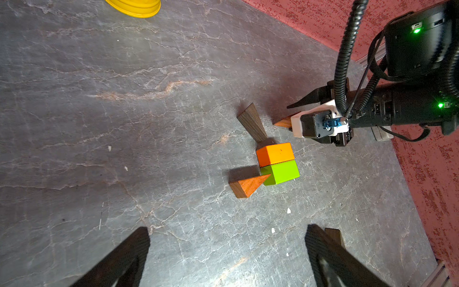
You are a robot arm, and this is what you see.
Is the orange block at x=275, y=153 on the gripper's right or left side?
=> right
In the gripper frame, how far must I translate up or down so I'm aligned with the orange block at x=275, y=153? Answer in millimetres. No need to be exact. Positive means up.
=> -51
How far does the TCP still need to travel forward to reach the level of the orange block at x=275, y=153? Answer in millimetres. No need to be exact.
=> 173
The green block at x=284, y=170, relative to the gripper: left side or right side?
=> right
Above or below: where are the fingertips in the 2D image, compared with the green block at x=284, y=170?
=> below
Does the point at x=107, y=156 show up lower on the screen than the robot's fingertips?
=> no
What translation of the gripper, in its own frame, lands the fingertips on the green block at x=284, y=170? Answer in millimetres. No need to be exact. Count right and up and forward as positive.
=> 96, -75, 161
